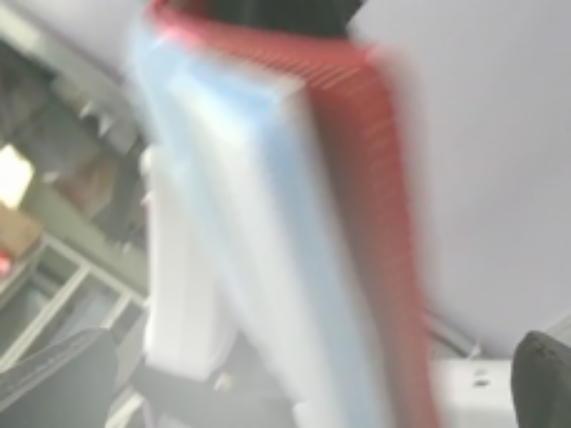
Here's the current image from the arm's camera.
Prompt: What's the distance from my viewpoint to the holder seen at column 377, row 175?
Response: approx. 10.4 centimeters

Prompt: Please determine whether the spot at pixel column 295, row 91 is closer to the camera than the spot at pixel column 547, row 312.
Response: yes

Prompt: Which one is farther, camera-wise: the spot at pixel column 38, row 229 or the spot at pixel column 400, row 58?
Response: the spot at pixel column 38, row 229

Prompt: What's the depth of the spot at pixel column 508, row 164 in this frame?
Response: approx. 70.3 centimeters

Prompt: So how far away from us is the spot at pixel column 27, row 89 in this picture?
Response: approx. 68.8 centimeters

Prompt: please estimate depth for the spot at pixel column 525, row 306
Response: approx. 80.2 centimeters

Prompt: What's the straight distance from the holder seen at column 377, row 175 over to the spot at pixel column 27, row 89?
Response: approx. 65.0 centimeters

